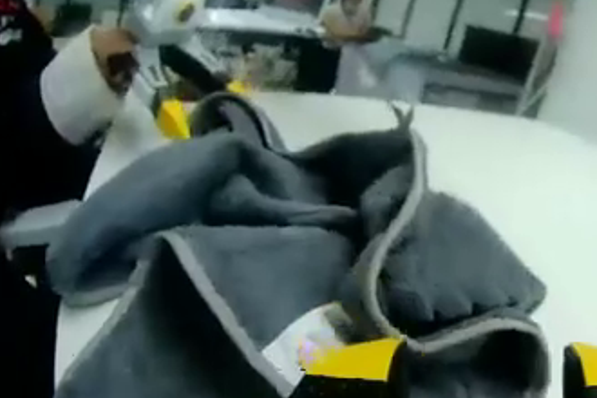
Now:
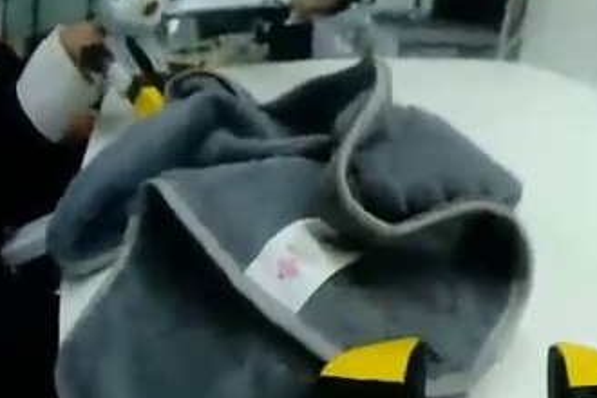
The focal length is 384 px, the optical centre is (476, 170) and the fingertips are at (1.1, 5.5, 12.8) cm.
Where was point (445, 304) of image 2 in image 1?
out of view
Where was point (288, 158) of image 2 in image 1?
[311, 228]
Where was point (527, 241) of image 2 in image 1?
[546, 352]
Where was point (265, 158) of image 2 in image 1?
[287, 225]
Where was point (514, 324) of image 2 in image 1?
out of view
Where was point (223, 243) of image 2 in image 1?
[239, 318]
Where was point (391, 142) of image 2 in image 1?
[421, 240]
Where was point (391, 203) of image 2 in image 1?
[418, 315]
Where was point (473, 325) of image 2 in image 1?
out of view
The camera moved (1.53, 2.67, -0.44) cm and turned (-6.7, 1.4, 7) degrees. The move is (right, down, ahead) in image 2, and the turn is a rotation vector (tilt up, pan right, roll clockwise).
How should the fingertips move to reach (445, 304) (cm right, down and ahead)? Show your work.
Match in image 1: out of view, so can't triangulate
Depth ≈ 15.5 cm
Right of the camera ≈ -1.3 cm
Down from the camera ≈ 5.7 cm
Offset = (right, down, depth) − fingertips = (-1.3, 5.7, 15.5) − (1.1, 5.5, 12.8) = (-2.4, 0.2, 2.7) cm
Would closing now pinch that exact spot? no
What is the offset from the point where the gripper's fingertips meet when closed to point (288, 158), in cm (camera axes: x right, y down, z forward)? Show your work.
Match in image 1: (311, 228)
Lens distortion: too large to triangulate
Depth ≈ 20.2 cm
Right of the camera ≈ -10.8 cm
Down from the camera ≈ -0.7 cm
Offset = (right, down, depth) − fingertips = (-10.8, -0.7, 20.2) − (1.1, 5.5, 12.8) = (-11.9, -6.2, 7.4) cm
Would closing now pinch that exact spot? no
